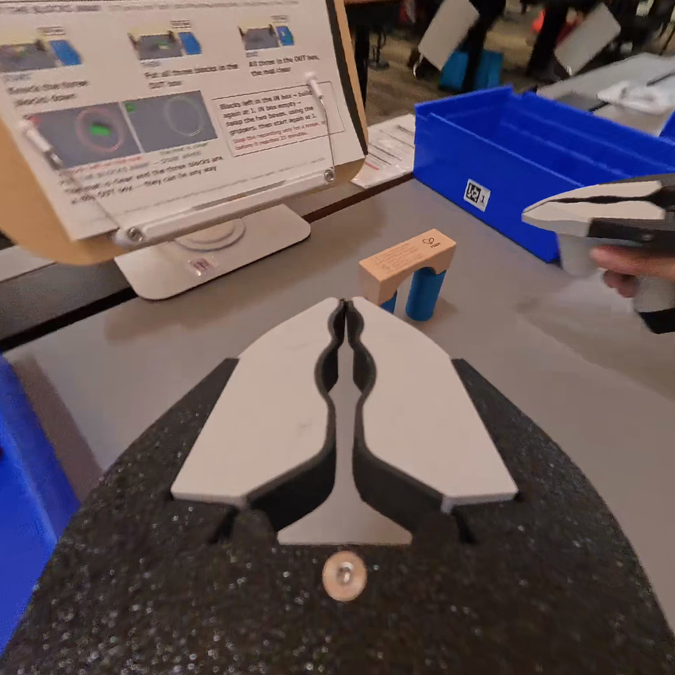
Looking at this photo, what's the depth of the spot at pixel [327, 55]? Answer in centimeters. That's 34.8 centimeters.
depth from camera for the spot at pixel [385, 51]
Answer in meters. It's roughly 3.933 meters from the lens.
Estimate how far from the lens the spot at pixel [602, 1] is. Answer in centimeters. The spot at pixel [602, 1] sits about 296.9 centimeters away.
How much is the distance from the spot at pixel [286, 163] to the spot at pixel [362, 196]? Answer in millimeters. Looks like 224 millimeters.
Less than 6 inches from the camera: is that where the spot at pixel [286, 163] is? no
